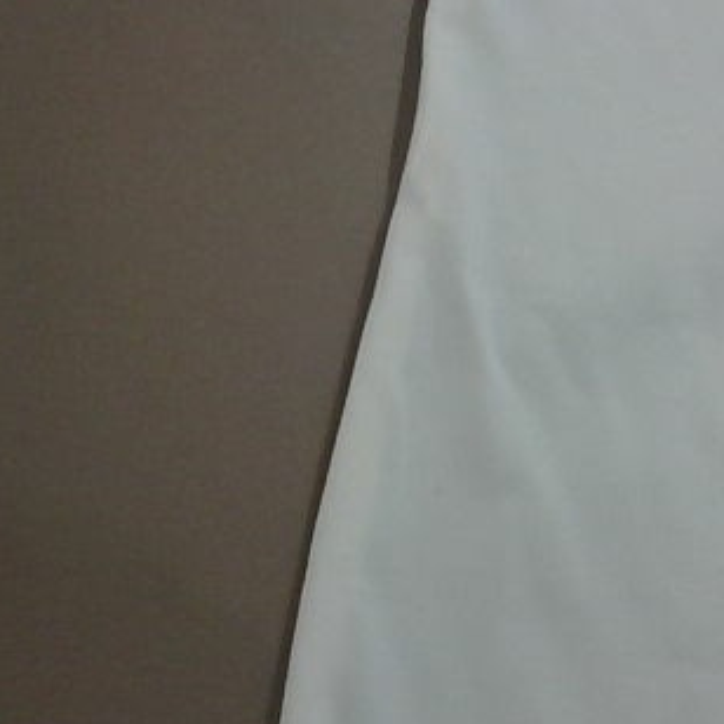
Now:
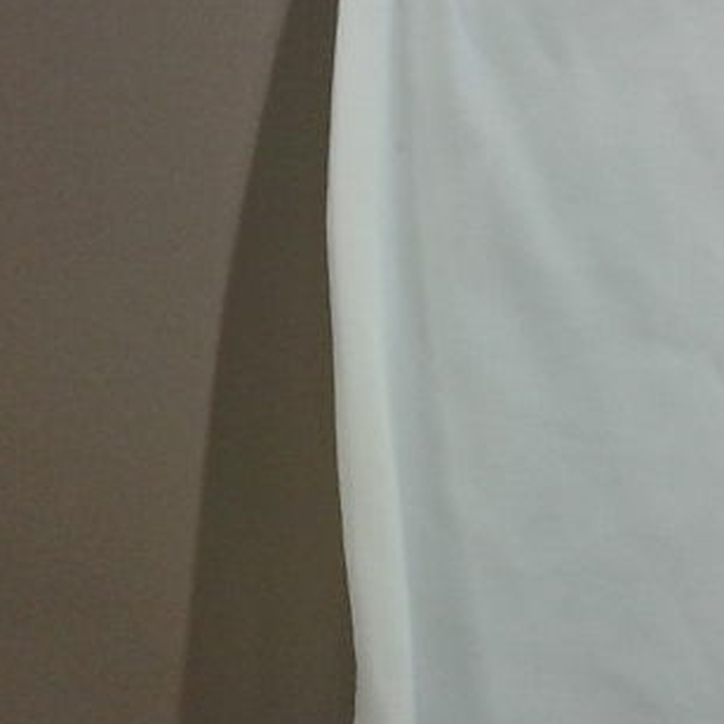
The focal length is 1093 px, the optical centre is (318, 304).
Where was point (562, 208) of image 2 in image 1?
[597, 538]
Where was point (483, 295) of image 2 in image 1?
[526, 628]
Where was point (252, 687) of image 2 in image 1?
out of view
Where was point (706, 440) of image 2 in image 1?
out of view
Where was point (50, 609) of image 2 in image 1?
out of view
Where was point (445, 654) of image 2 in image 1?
out of view
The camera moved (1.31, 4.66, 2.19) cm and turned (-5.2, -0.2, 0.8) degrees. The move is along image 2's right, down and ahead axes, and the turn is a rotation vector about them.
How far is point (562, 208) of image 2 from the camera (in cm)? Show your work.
Same point in image 1: (597, 538)
Lens distortion: small
Without the rotation = (597, 538) rotated by (5.2, 0.2, -0.8) degrees = (599, 432)
Disparity in y = 432 - 208 = 224 px
Pixels from centre = 432 - 304 = 128 px
Depth = (focal length × move down - pixels from centre × move ahead) / disparity = (1093 × 4.66 - 128 × 2.19) / 224 = (5093.38 - 280.32) / 224 = 4813.06 / 224 = 21.5 cm
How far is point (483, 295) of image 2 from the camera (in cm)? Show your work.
Same point in image 1: (526, 628)
Lens distortion: small
Without the rotation = (526, 628) rotated by (5.2, 0.2, -0.8) degrees = (529, 520)
Disparity in y = 520 - 295 = 225 px
Pixels from centre = 520 - 304 = 216 px
Depth = (focal length × move down - pixels from centre × move ahead) / disparity = (1093 × 4.66 - 216 × 2.19) / 225 = (5093.38 - 473.04) / 225 = 4620.34 / 225 = 20.5 cm
